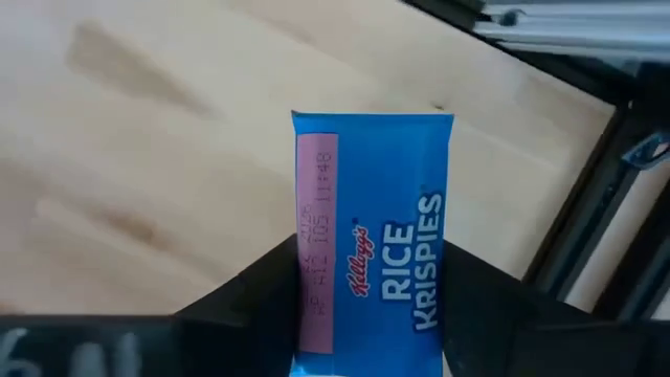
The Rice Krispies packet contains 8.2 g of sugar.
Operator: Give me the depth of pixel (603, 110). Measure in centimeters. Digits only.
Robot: 23.1
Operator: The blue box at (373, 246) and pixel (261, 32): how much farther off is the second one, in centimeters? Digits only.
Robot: 15.1
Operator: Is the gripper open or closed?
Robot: The gripper is closed on a packet.
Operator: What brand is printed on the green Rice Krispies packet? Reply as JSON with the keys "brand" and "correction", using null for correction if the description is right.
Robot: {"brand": "Kellogg's", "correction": "The packet is blue, not green."}
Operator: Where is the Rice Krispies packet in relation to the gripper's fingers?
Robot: The Rice Krispies packet is between the gripper's two dark fingers.
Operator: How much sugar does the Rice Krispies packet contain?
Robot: It contains 8.2 g of sugar.
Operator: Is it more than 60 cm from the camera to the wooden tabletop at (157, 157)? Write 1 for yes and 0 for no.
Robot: 0
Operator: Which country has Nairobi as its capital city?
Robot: Nairobi is the capital of Kenya.
